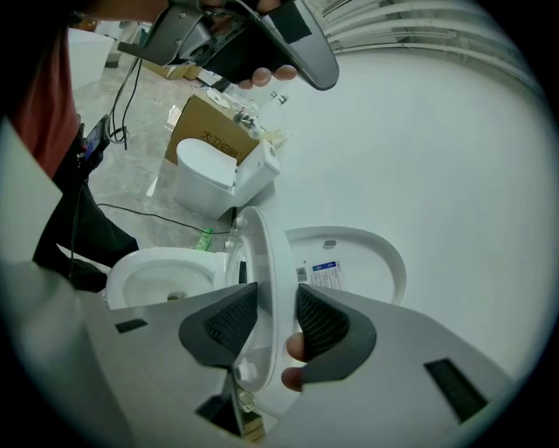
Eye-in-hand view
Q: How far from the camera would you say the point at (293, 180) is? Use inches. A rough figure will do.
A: 32 inches.
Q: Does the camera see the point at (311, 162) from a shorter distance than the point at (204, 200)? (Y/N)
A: Y.
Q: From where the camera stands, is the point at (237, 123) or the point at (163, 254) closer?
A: The point at (163, 254).
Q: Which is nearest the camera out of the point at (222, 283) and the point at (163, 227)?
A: The point at (222, 283).
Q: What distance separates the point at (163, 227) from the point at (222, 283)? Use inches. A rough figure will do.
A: 26 inches.
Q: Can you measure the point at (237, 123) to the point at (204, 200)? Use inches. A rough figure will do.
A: 25 inches.
